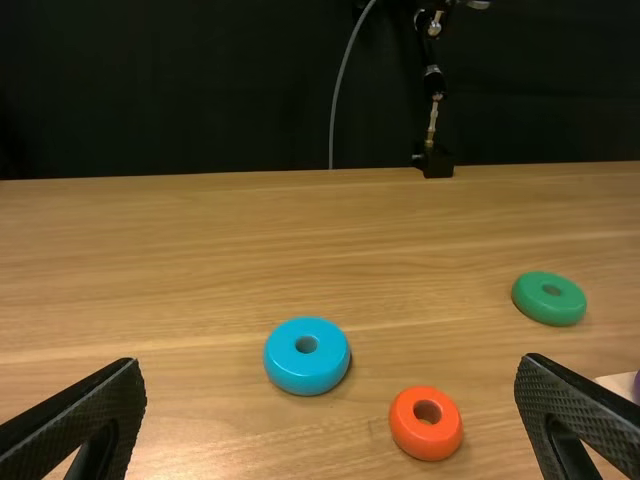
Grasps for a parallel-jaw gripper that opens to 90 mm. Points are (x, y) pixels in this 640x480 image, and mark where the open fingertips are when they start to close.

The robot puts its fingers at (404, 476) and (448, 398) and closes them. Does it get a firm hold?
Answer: Yes

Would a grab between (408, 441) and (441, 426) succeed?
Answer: No

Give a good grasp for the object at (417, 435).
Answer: [[372, 410], [478, 453]]

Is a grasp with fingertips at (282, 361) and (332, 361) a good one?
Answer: No

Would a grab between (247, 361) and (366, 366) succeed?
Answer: Yes

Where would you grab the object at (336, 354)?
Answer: [[250, 361], [363, 361]]

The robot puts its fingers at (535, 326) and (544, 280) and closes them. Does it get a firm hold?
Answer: Yes

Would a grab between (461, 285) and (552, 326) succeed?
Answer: No

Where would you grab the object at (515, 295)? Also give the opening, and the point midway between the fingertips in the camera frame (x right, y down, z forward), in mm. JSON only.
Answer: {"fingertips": [[500, 286], [596, 323]], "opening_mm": 80, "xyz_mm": [196, 58, 343]}

